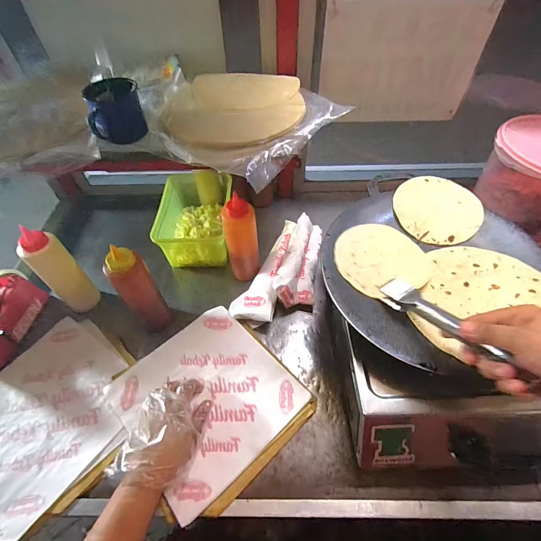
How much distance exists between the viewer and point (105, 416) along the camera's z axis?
20.42 inches

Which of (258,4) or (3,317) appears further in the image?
(3,317)

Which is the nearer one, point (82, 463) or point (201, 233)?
point (82, 463)

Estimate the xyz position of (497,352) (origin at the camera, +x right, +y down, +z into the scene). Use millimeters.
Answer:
(236, 85, 328)

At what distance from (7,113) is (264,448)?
0.683 metres

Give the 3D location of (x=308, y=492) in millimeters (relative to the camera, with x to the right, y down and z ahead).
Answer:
(53, 314, 447)

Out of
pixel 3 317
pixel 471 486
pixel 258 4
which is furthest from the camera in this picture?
pixel 3 317

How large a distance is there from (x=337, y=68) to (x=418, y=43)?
14.4cm

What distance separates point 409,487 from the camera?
0.432 meters

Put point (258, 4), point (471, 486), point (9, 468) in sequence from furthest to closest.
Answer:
point (258, 4) → point (9, 468) → point (471, 486)

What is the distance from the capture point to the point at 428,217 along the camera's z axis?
0.539 meters

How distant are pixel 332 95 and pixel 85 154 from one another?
0.470 meters

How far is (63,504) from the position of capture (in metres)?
0.437

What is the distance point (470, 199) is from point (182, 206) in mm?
610

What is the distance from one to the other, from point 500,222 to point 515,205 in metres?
0.187

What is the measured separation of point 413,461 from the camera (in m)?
0.423

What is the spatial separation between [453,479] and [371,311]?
244 mm

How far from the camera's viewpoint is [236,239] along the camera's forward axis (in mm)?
573

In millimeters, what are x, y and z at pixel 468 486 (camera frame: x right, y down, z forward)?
(263, 286, 419)

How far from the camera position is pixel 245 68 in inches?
23.39

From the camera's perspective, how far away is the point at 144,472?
1.362 feet

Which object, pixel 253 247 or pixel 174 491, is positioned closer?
pixel 174 491

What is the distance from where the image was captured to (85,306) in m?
0.628
